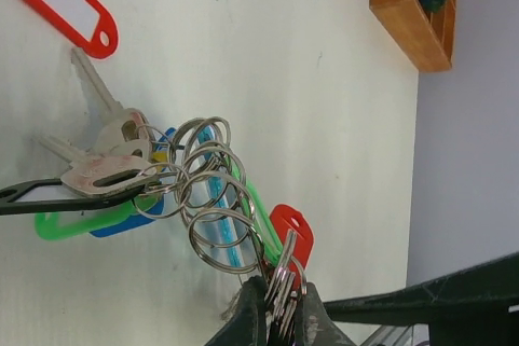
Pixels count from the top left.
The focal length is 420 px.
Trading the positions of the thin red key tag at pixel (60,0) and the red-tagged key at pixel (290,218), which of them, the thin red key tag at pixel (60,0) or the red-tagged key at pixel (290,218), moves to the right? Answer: the thin red key tag
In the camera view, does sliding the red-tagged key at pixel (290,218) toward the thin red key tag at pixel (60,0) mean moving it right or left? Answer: left
